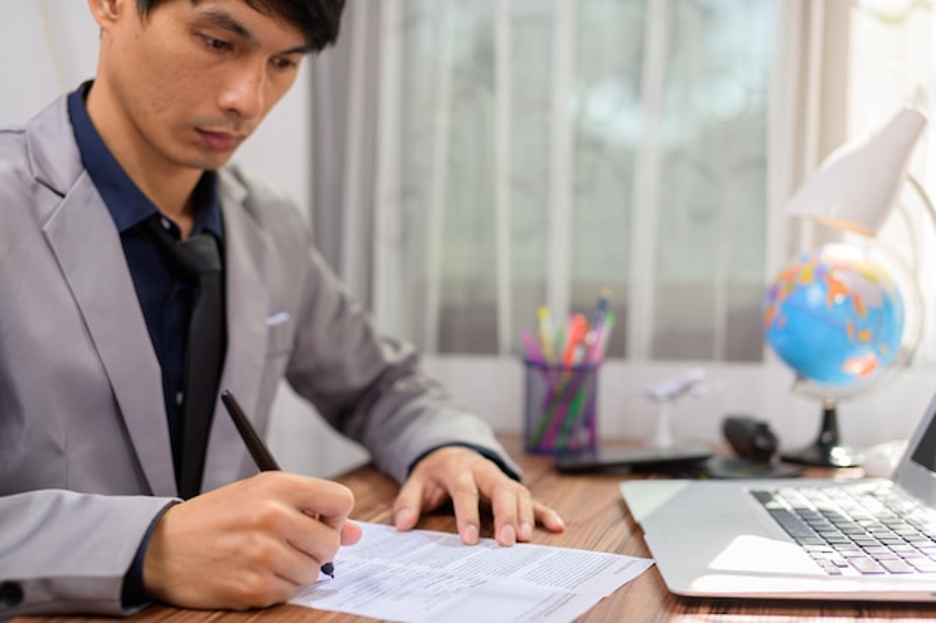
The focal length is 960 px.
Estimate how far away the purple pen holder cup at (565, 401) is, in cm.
132.4
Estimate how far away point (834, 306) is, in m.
1.214
